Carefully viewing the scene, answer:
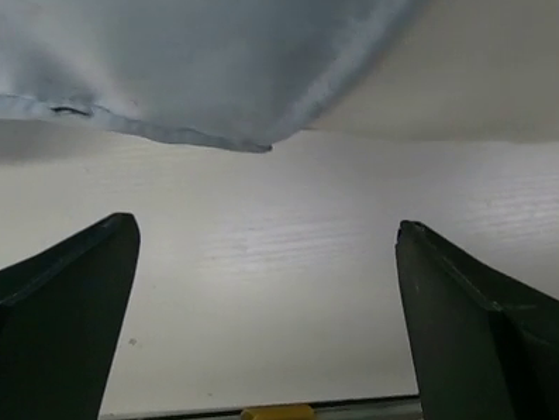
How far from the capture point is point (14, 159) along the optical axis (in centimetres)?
26.8

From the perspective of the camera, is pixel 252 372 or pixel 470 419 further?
pixel 252 372

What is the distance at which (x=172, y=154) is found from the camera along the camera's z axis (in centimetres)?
26.3

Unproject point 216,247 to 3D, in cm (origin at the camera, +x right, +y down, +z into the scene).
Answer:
(-3.1, 1.8, 27.8)

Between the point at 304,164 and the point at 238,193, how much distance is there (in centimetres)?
3.5

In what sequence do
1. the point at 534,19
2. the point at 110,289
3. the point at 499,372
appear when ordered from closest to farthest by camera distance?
the point at 499,372
the point at 110,289
the point at 534,19

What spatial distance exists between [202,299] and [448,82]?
0.529 ft

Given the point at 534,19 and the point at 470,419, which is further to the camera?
the point at 534,19

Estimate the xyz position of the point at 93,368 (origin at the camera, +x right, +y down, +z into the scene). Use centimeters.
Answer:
(-4.0, 3.4, 12.3)

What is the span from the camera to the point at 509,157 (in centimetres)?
25.4

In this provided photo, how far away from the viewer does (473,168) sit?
0.842 feet

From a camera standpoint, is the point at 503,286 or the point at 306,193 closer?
the point at 503,286

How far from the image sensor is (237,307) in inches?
11.36

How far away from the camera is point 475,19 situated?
23.4cm

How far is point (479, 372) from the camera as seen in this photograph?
0.291 ft

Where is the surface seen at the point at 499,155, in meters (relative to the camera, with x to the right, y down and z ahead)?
(0.102, -0.026, 0.254)

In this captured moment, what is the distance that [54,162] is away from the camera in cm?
26.7

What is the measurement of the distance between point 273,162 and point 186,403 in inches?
5.71

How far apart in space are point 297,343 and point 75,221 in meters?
0.13

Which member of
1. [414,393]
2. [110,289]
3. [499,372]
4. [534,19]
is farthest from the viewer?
[414,393]

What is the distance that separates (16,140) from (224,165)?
0.10 m

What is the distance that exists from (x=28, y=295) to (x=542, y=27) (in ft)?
0.76

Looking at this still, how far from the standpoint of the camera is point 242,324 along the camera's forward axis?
0.956 ft
